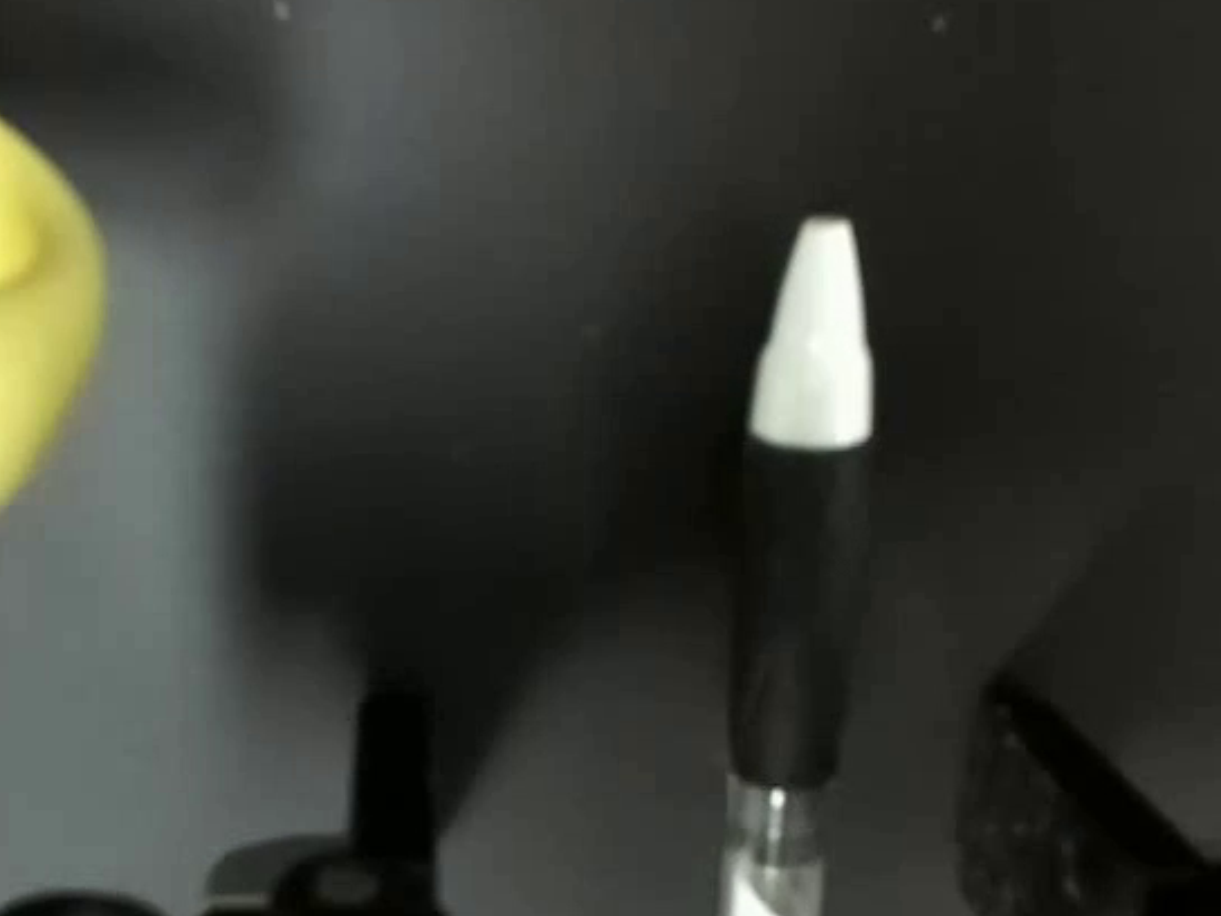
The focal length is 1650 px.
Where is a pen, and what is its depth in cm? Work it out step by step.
Location: (809, 490)
Endpoints: (733, 679), (847, 692)
Span in the image = √((847 - 733)² + (692 - 679)²) = 115 px
Real span ≈ 1.1 cm
Depth = focal length · real span / span in the image = 1650 · 1.1 / 115 = 15.8 cm
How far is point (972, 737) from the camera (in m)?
0.17
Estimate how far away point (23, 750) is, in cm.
17.2
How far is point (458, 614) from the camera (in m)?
0.16
